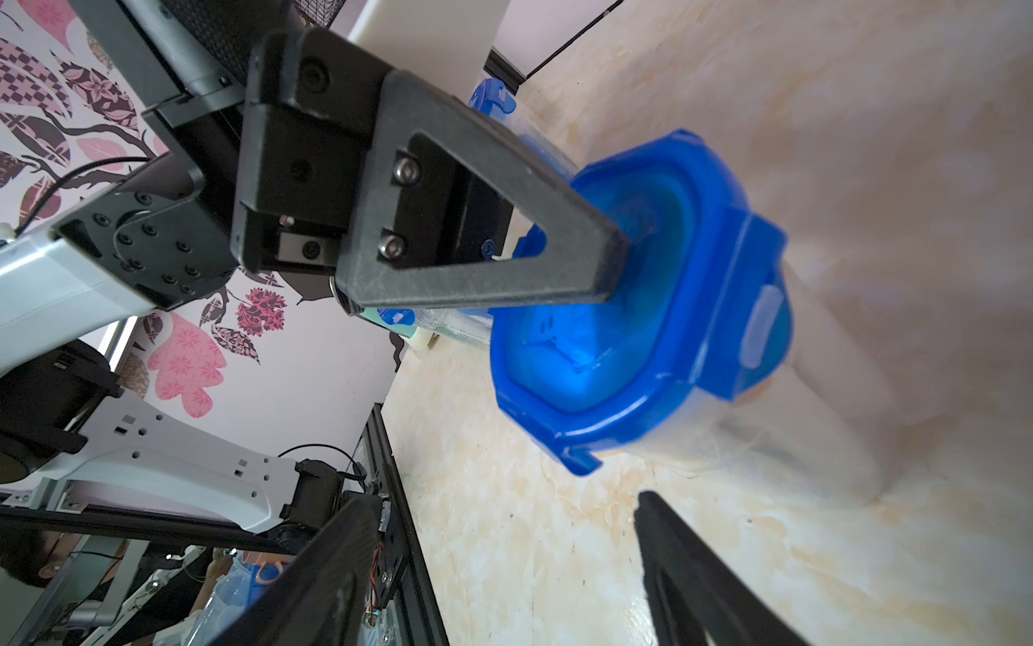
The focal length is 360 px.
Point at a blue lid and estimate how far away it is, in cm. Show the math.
Position in the image: (593, 369)
Edge pixels: (508, 415), (748, 210)
Apparent span = sqrt((748 - 508)^2 + (415 - 210)^2) = 316 px
Physical span: about 7.8 cm
Distance from the camera = focal length * physical span / apparent span = 360 * 7.8 / 316 = 8.9 cm
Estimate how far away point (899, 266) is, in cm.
16.6
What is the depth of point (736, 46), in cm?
29.9
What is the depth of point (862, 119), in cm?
20.0
